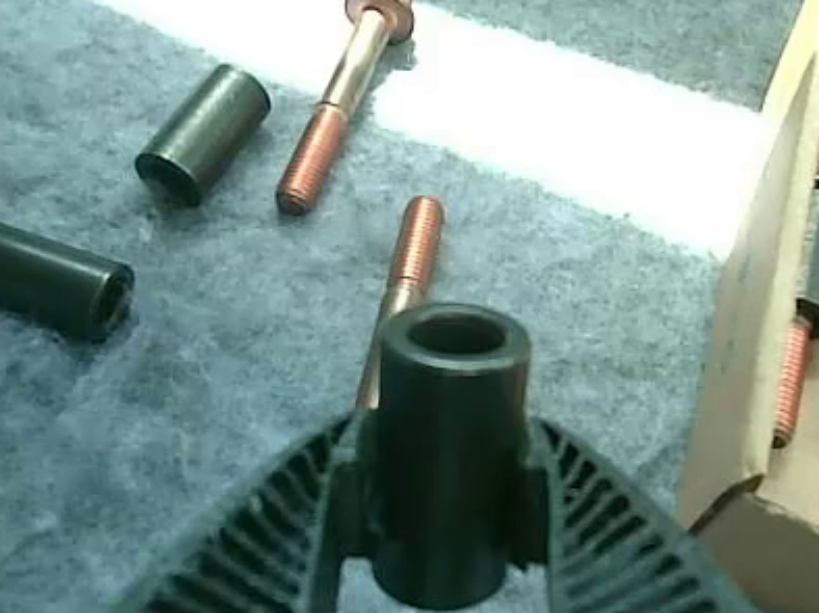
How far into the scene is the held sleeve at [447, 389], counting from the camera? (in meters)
0.111 m
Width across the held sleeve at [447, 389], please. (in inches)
0.7 in
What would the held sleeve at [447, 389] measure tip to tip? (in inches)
1.5 in
